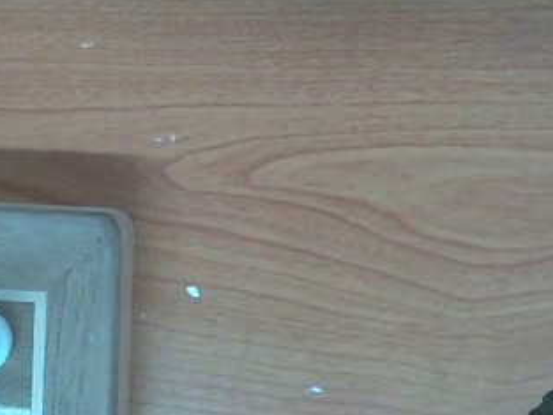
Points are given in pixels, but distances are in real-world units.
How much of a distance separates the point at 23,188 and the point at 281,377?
0.324 feet

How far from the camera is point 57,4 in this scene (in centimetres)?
20.5

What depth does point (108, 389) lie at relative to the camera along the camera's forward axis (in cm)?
18.9

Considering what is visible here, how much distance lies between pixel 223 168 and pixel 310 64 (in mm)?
41

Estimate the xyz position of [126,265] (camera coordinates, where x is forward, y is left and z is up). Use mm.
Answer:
(195, 43, -17)

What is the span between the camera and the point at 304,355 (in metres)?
0.216

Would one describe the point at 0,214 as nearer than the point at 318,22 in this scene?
Yes

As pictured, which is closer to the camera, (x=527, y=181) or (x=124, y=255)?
(x=124, y=255)

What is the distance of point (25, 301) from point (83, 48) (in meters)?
0.079

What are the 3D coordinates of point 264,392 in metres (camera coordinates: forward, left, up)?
(0.216, 0.004, -0.057)

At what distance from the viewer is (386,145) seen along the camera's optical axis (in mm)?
213

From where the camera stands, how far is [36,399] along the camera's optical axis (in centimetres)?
18.8

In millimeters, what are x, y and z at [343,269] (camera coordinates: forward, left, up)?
(214, -20, -18)

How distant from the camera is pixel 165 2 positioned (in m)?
0.207

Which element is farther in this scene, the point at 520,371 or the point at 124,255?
the point at 520,371

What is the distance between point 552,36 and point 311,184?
0.272 ft

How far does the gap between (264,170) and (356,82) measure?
0.125ft

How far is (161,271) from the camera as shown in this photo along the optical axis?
0.696 ft

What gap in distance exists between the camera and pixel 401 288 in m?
0.216

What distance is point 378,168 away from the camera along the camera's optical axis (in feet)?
0.698

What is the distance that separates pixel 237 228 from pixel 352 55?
0.205 feet
